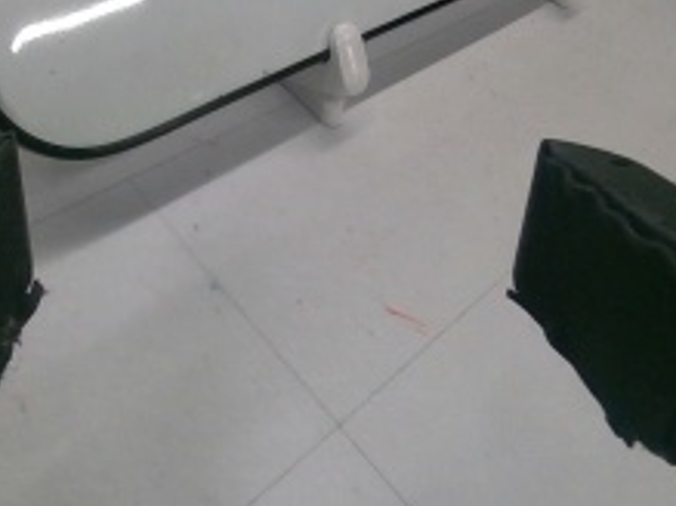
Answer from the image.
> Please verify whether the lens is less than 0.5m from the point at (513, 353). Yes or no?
yes
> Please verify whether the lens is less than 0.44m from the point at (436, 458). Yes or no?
yes
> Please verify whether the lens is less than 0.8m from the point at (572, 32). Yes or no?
yes
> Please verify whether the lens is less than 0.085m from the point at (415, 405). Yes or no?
no
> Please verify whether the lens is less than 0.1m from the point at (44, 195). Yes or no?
no
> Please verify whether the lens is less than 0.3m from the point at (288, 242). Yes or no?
yes
